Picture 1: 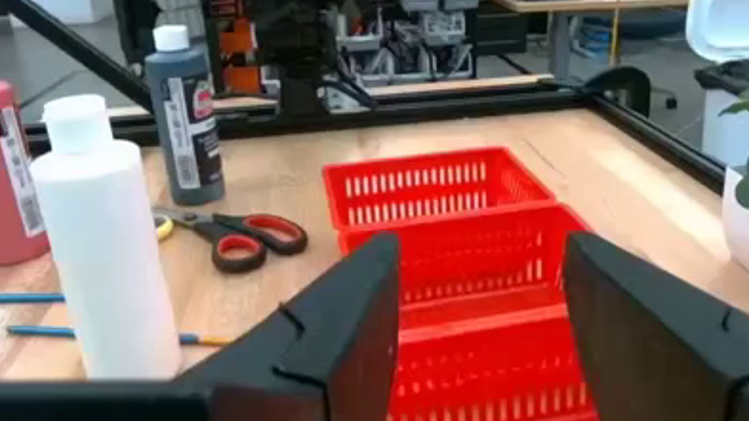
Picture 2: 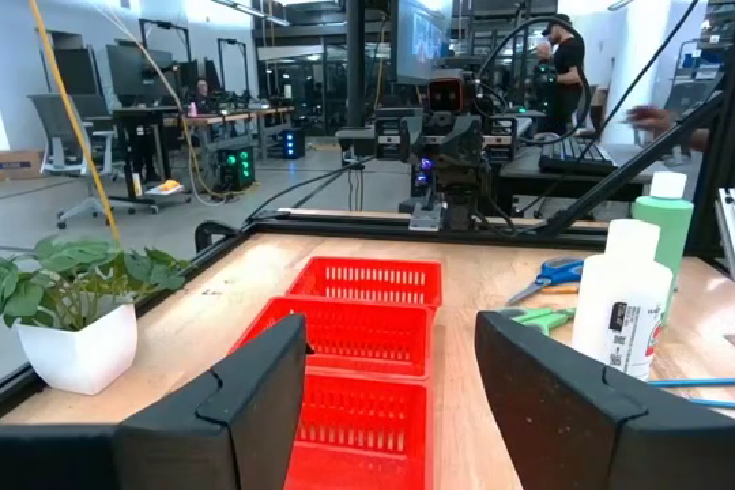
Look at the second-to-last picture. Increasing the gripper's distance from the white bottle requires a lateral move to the right.
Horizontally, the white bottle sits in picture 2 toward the right.
